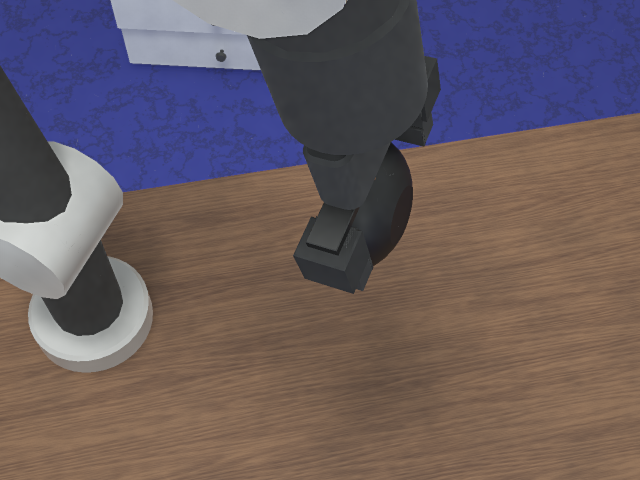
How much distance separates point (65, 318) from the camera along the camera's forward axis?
799 millimetres

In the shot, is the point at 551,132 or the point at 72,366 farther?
the point at 551,132

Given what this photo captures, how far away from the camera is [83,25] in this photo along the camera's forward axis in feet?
7.722

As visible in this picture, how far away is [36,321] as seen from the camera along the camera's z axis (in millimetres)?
836

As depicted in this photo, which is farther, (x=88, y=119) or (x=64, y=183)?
(x=88, y=119)

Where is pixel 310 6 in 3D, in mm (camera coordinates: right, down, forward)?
(-3, -76, 278)

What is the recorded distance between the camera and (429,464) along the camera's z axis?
799 mm

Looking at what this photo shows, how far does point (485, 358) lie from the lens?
85.6cm

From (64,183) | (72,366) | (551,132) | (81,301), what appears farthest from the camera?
(551,132)

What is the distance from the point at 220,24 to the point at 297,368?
58.4 centimetres

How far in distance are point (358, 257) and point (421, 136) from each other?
101 millimetres

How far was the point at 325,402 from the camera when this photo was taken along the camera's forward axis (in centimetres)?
83.0

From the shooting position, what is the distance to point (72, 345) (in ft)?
2.699

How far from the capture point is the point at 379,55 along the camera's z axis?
0.342 meters

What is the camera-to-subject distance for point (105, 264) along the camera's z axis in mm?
778

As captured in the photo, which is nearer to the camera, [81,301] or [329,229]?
[329,229]

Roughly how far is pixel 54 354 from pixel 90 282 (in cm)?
10.7

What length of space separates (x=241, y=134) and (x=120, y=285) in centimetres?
133.4

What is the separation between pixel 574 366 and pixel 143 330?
0.430 meters

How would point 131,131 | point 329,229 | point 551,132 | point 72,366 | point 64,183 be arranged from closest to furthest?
point 329,229, point 64,183, point 72,366, point 551,132, point 131,131

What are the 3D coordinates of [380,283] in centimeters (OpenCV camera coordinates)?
(6.4, 4.6, 90.1)

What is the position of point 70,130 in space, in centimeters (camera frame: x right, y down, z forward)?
(-62.9, -27.6, 215.8)

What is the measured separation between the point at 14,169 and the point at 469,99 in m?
1.739
